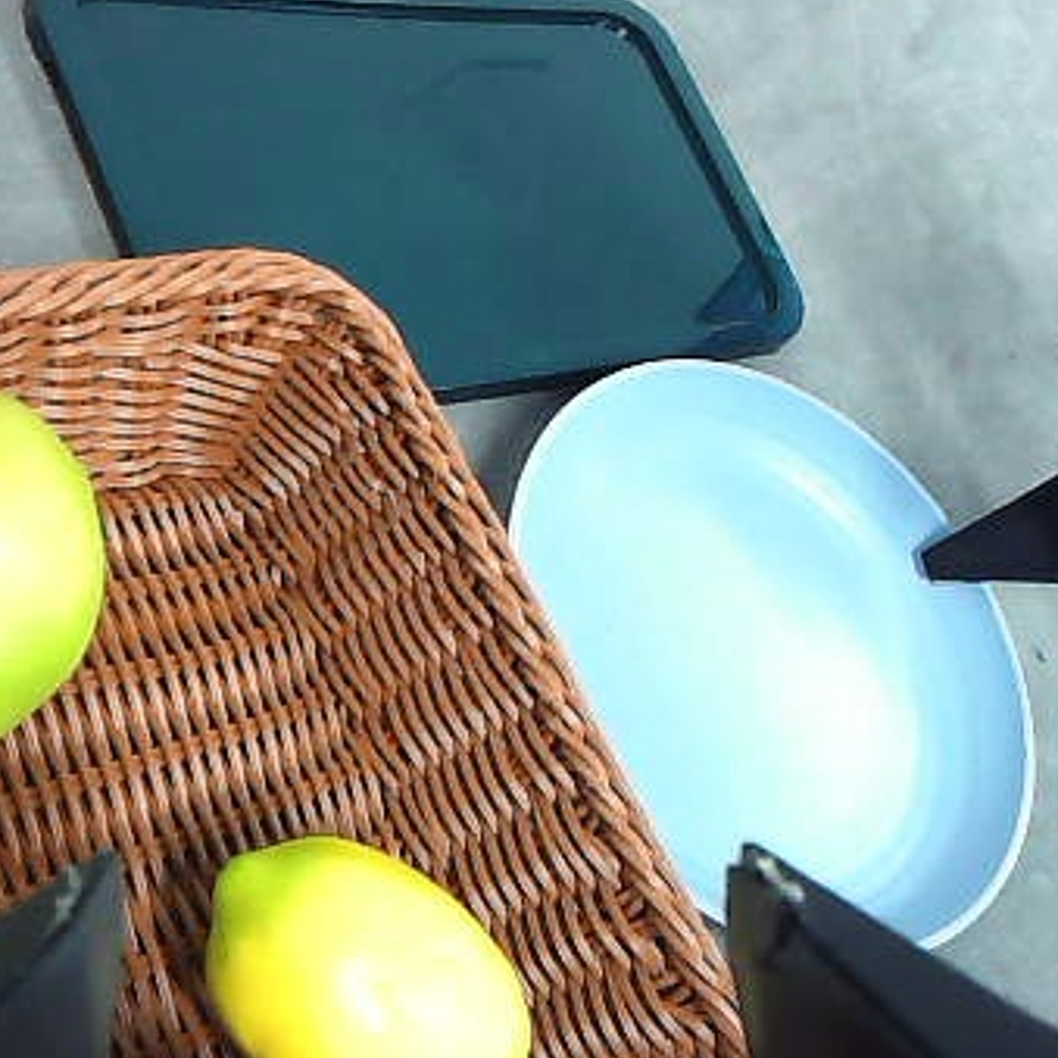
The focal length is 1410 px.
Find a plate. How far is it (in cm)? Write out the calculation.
Location: (753, 641)
Edges: (642, 365), (945, 939)
Apparent span = sqrt((945 - 642)**2 + (939 - 365)**2) = 649 px
Physical span ~ 20.2 cm
Depth = focal length * physical span / apparent span = 1410 * 20.2 / 649 = 43.9 cm
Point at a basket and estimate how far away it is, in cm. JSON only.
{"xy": [344, 547], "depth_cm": 37.6}
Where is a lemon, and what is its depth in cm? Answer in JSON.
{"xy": [366, 987], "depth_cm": 28.5}
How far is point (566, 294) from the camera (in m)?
0.499
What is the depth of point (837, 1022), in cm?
10.5
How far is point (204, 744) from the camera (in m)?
0.352
